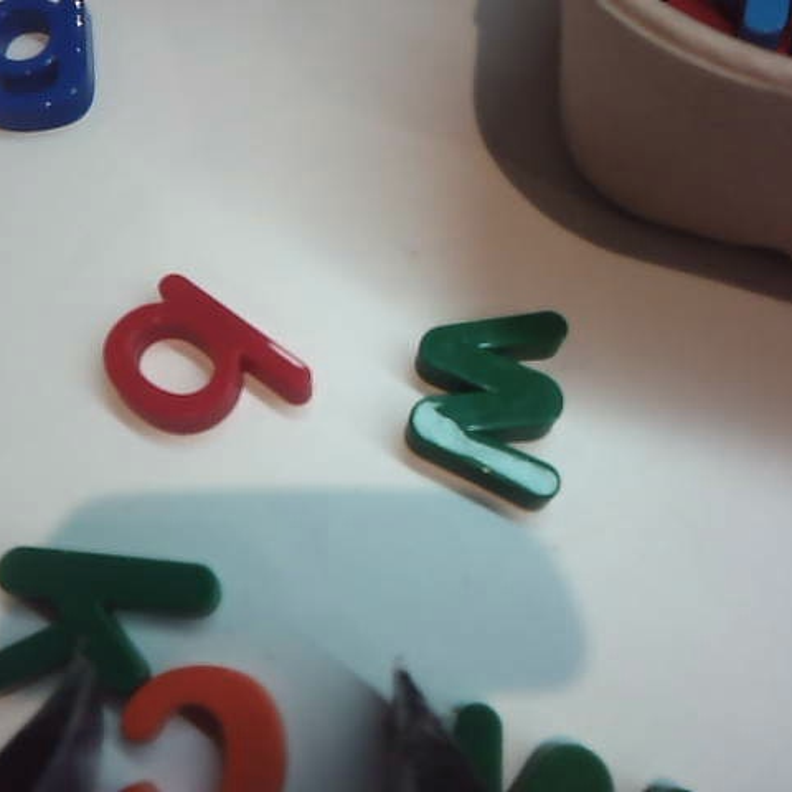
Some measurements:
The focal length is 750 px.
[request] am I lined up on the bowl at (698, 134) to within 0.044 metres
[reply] Nope
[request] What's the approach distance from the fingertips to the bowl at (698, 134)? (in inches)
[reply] Approx. 1.8 inches
